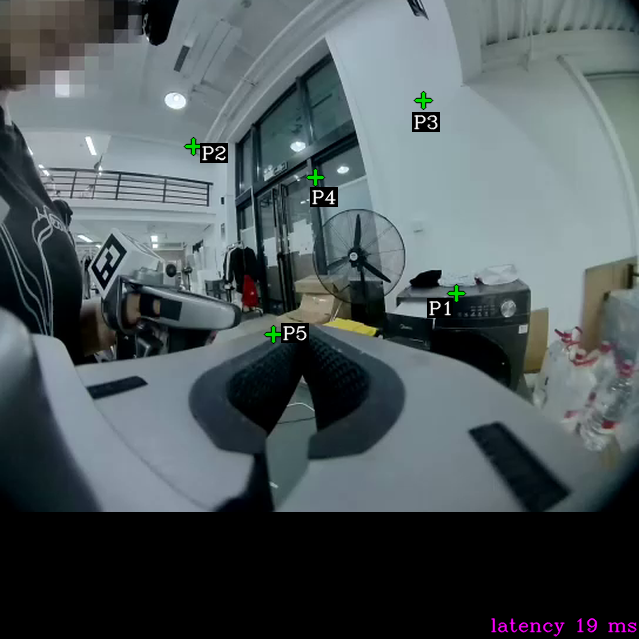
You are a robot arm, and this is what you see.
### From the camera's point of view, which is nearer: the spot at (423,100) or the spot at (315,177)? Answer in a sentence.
Out of the spot at (423,100) and the spot at (315,177), closest to the camera is the spot at (423,100).

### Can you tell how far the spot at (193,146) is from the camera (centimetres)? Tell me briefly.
The spot at (193,146) is at a depth of 470 cm.

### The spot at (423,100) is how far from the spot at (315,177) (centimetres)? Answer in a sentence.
The spot at (423,100) lies at a distance from the spot at (315,177) of about 186 cm.

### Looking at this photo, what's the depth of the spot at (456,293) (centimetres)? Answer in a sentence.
The z-distance from the camera to the spot at (456,293) is 72 cm.

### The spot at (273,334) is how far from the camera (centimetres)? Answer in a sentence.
The distance between the lens and the spot at (273,334) is 9 cm.

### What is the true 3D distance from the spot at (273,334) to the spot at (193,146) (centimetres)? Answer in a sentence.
The distance separating the spot at (273,334) and the spot at (193,146) is roughly 749 cm.

